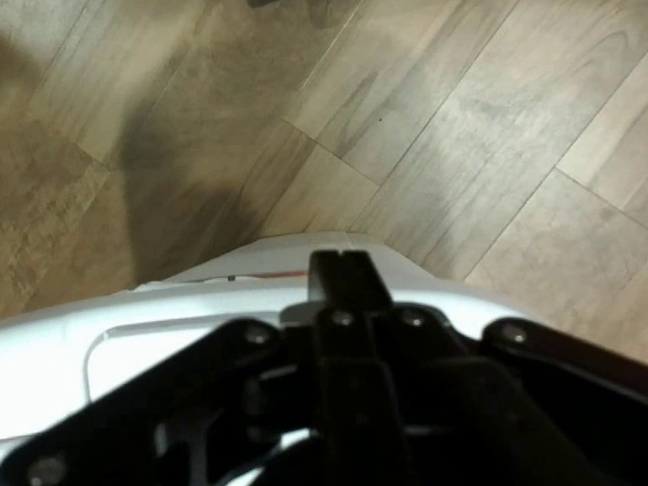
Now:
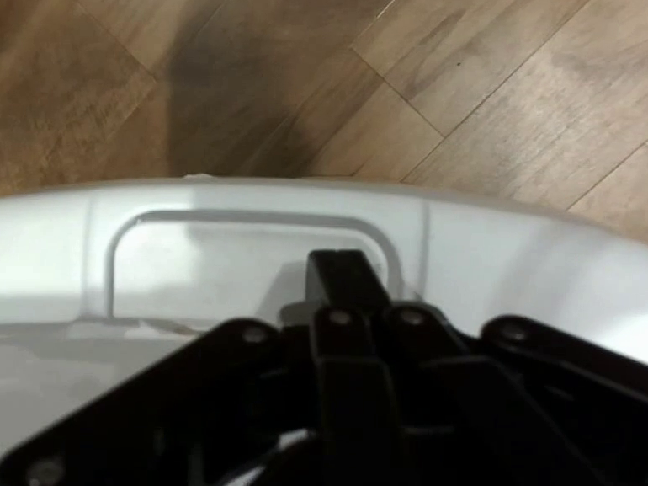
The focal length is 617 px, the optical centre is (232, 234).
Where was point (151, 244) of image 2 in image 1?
[116, 354]
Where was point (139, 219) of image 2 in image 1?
[106, 334]
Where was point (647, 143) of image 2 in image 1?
[557, 166]
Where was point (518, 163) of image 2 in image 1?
[448, 200]
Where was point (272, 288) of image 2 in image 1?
hidden
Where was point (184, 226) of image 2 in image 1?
[147, 334]
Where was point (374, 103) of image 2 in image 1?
[312, 164]
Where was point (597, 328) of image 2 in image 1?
hidden
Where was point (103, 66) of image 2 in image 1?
[58, 165]
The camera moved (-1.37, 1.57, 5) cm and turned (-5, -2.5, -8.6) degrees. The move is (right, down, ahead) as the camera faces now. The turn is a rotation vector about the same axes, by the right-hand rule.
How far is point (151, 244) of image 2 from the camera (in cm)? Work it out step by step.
Match in image 1: (116, 354)
Lens distortion: small
Corrected for the turn = (116, 354) rotated by (5, 2.5, 8.6) degrees = (132, 282)
Parallax in y = 282 - 244 = 38 px
Pixels from centre = 282 - 234 = 48 px
Depth = (focal length × move down - pixels from centre × move ahead) / parallax = (617 × 1.57 - 48 × 5) / 38 = (968.69 - 240) / 38 = 728.69 / 38 = 19.2 cm
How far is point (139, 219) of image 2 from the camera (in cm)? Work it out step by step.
Match in image 1: (106, 334)
Lens distortion: small
Corrected for the turn = (106, 334) rotated by (5, 2.5, 8.6) degrees = (125, 261)
Parallax in y = 261 - 219 = 42 px
Pixels from centre = 261 - 234 = 27 px
Depth = (focal length × move down - pixels from centre × move ahead) / parallax = (617 × 1.57 - 27 × 5) / 42 = (968.69 - 135) / 42 = 833.69 / 42 = 19.8 cm
